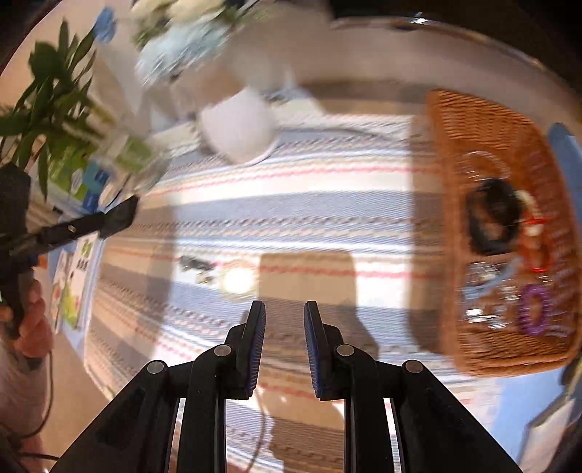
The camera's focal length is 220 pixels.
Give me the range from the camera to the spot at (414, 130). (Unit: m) 0.226 m
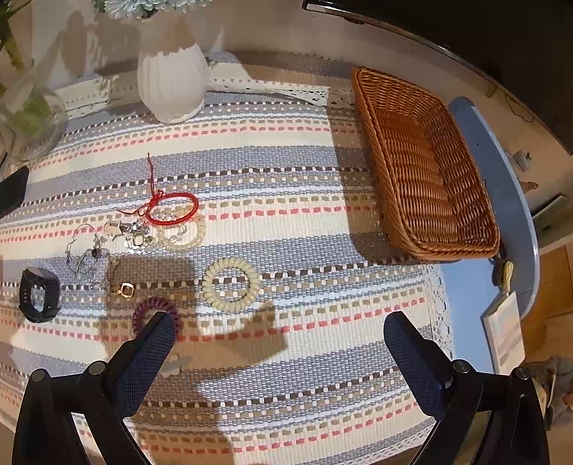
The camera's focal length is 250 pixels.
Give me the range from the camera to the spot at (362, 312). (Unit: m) 0.243 m
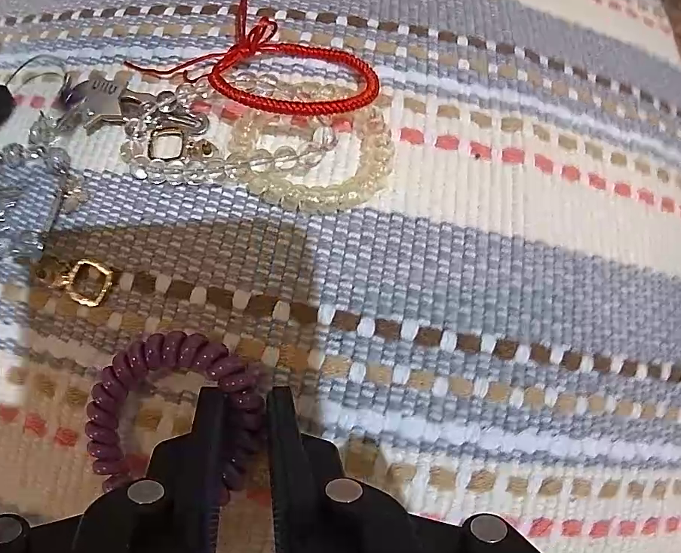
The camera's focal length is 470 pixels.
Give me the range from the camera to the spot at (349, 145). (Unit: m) 0.154 m
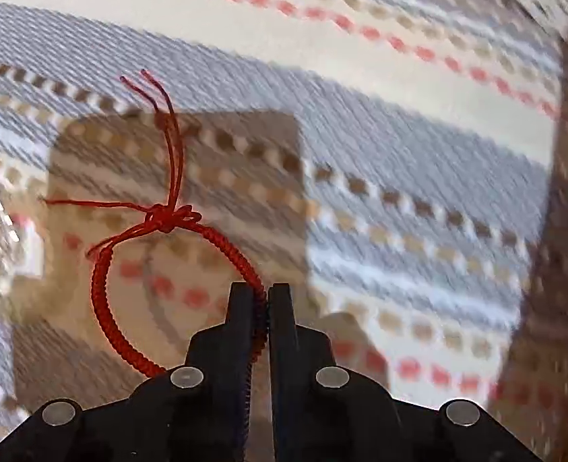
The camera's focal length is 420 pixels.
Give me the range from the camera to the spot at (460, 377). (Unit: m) 0.133 m
